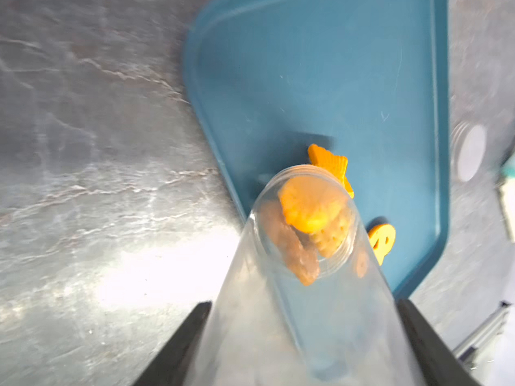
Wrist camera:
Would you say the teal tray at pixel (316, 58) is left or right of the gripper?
right
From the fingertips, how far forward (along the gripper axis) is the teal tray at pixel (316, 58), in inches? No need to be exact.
5 in
